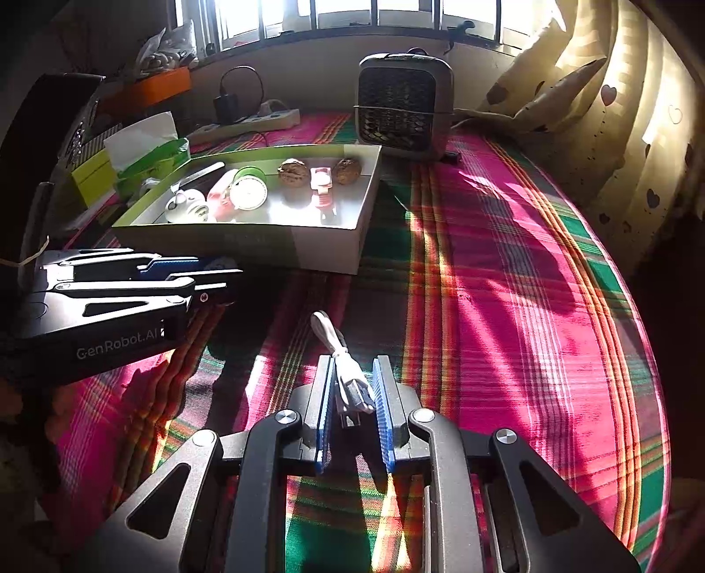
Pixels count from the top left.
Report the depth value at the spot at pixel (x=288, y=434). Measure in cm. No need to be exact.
Maybe 7cm.
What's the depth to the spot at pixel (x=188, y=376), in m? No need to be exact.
That's 0.13m.
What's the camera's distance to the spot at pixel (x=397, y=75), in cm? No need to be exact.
Roughly 22cm from the viewpoint.
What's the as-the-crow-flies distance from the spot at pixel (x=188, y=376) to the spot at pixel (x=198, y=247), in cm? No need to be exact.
My estimate is 10cm.
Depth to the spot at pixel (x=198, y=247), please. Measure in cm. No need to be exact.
Around 18cm.
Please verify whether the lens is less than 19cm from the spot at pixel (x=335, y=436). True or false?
True.
